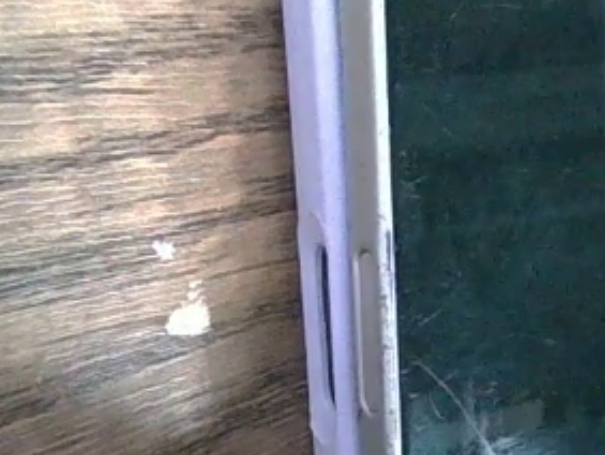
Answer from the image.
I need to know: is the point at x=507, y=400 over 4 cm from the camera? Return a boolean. True
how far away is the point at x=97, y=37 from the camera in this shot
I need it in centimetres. 8.5 cm
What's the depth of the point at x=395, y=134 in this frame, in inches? 3.3 in
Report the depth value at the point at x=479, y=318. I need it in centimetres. 9.0 cm
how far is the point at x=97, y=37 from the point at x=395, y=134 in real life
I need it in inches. 1.2 in
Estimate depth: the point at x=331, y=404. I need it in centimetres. 9.5 cm
